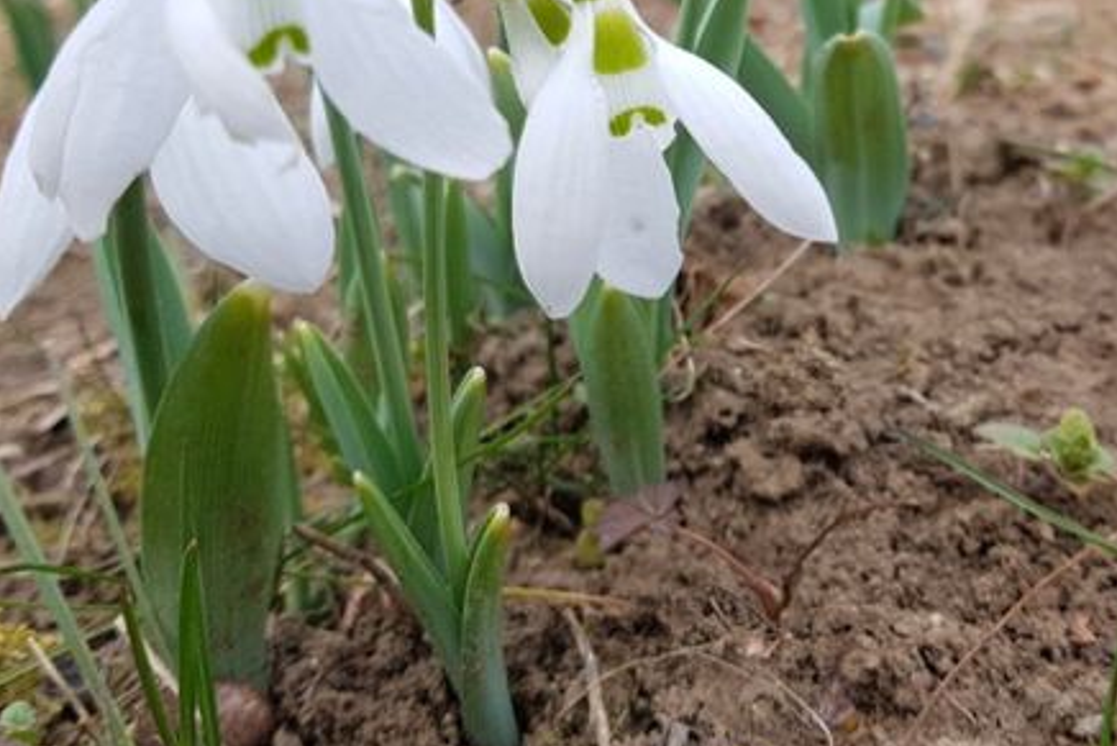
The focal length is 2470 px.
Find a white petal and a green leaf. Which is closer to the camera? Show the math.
White petal: at (116, 103), depth: about 15.6 cm
Green leaf: at (221, 485), depth: about 18.5 cm
Comparison: 15.6 < 18.5
Answer: white petal
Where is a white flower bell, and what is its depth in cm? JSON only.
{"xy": [216, 67], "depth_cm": 14.9}
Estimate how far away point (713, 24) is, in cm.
22.2
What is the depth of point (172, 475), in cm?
18.4
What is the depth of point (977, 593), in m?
0.209
